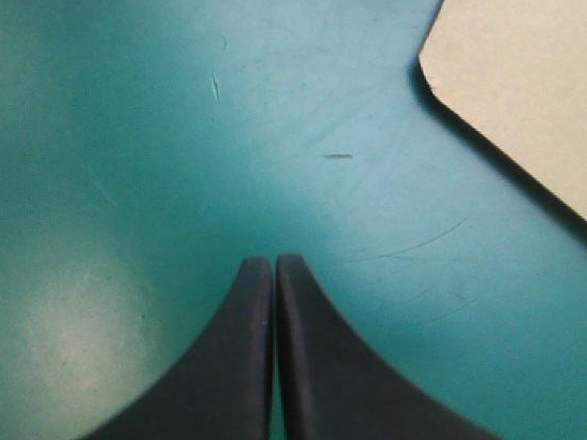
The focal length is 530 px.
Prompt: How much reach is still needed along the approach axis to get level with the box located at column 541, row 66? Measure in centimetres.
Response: Roughly 8.4 cm ahead of the tips.

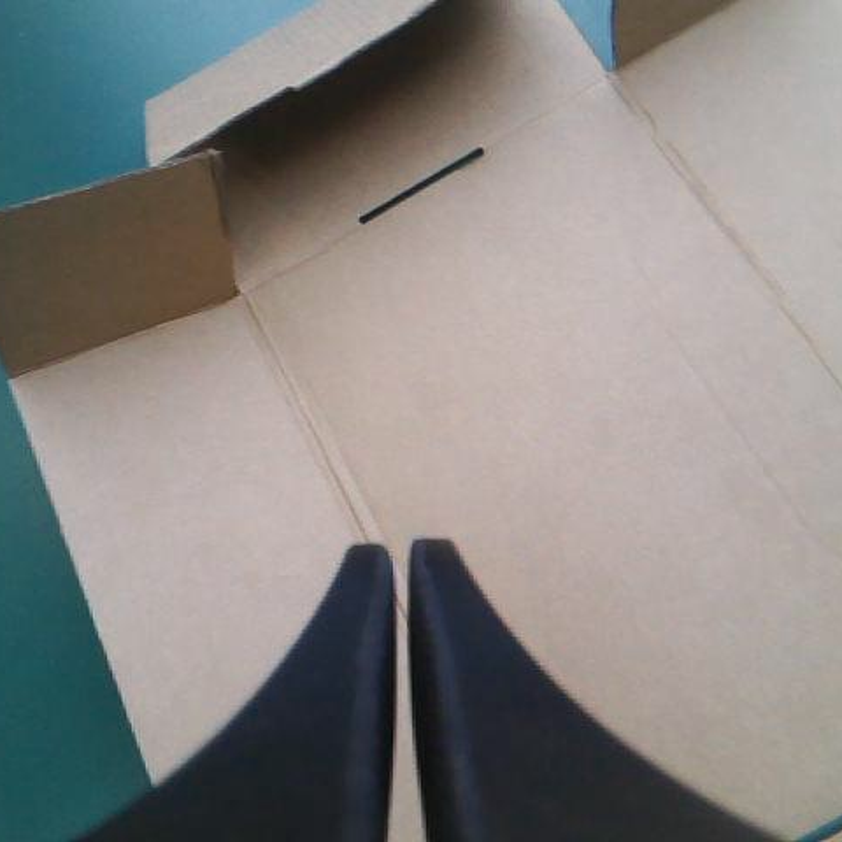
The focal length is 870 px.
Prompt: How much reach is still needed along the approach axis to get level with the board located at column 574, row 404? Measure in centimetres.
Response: Roughly 20.8 cm ahead of the tips.

